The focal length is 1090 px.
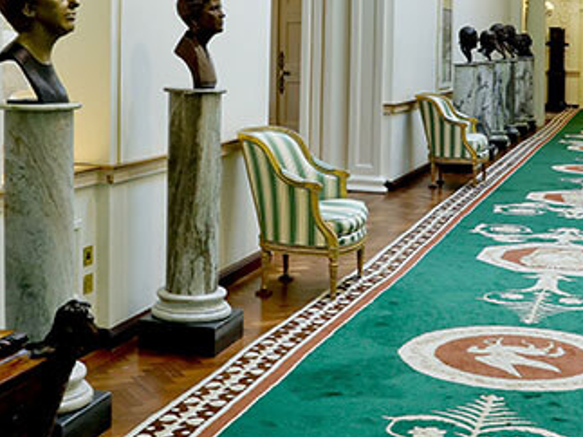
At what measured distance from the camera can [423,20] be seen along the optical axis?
1321cm

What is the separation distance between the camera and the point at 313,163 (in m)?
7.64

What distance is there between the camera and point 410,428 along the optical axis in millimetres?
4637

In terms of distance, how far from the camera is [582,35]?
30019mm

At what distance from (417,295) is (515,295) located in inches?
24.9

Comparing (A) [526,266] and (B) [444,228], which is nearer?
(A) [526,266]

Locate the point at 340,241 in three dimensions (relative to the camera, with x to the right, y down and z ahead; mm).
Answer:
(314, 143, 7053)

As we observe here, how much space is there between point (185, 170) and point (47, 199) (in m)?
1.51

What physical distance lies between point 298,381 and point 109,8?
2.14 meters

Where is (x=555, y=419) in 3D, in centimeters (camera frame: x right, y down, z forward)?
(114, 86, 476)

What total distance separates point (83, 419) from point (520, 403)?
1944 mm

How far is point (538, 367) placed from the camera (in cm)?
552

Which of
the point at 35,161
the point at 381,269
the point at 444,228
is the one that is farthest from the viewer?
the point at 444,228

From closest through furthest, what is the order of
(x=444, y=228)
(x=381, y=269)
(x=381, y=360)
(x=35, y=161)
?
1. (x=35, y=161)
2. (x=381, y=360)
3. (x=381, y=269)
4. (x=444, y=228)

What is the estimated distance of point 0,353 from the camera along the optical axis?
356 centimetres

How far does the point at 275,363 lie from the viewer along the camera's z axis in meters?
5.59

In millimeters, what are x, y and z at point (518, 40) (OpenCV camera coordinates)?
(3907, -3055, 18630)

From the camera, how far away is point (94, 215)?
5.82 metres

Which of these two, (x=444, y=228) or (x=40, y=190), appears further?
(x=444, y=228)

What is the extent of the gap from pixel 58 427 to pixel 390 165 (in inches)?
320

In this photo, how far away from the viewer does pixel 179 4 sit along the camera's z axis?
19.4ft

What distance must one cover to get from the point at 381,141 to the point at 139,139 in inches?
232
